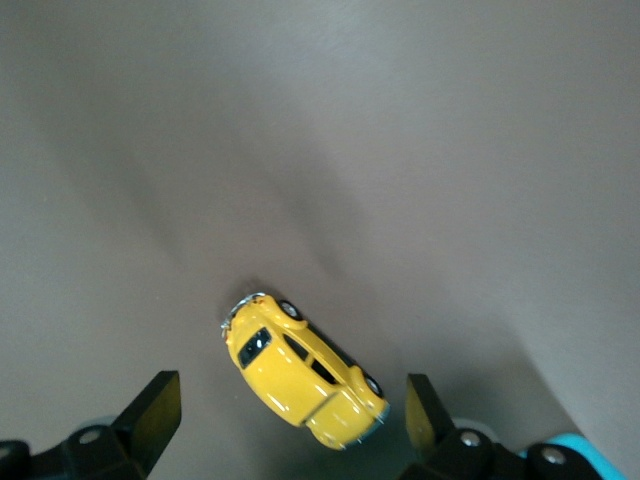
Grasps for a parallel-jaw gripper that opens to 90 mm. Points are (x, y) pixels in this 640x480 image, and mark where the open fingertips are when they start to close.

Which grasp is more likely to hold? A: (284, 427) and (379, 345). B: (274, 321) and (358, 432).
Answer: A

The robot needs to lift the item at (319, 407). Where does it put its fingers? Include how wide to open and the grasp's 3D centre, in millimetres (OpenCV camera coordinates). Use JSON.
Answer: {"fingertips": [[275, 425], [361, 326]], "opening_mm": 89, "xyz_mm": [-4, 86, 243]}

